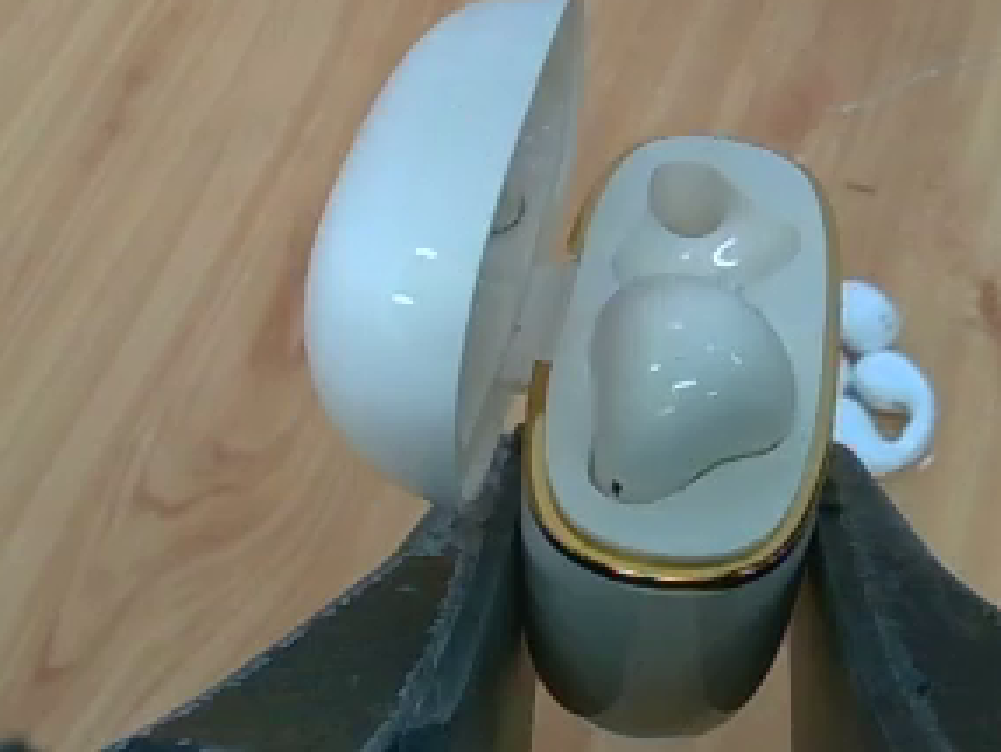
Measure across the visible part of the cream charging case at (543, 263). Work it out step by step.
True span ≈ 4.7 cm
Opposite edges: (393, 77), (797, 579)
Apparent span = √((797 - 393)² + (579 - 77)²) = 644 px
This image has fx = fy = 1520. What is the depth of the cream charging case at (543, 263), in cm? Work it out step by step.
Distance = focal length × true span / apparent span = 1520 × 4.7 / 644 = 11.1 cm
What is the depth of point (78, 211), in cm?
38.5
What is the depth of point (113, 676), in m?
0.310
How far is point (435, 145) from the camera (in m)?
0.107
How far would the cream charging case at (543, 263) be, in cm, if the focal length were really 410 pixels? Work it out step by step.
Distance = focal length × true span / apparent span = 410 × 4.7 / 644 = 3.0 cm
